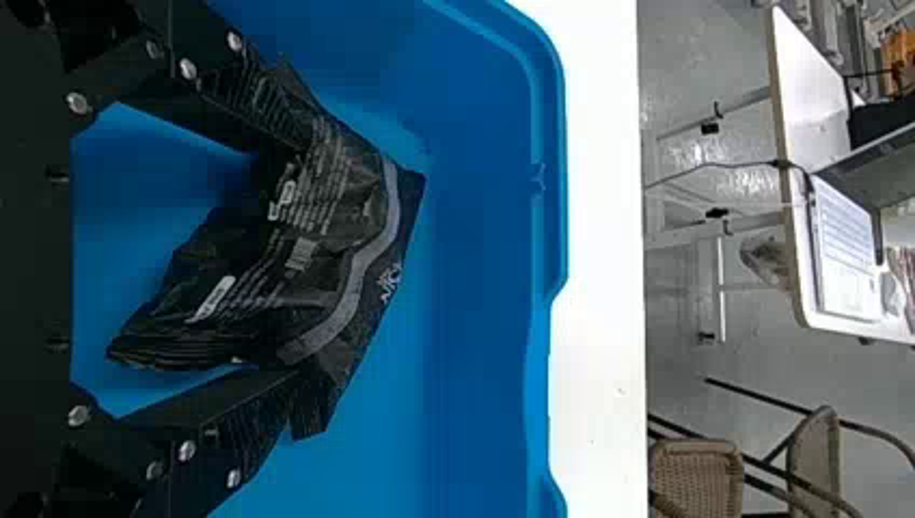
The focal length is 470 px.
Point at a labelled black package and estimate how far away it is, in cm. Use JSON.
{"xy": [281, 283], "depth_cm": 16.9}
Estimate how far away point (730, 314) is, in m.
2.125
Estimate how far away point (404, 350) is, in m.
0.239
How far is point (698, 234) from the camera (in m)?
1.013
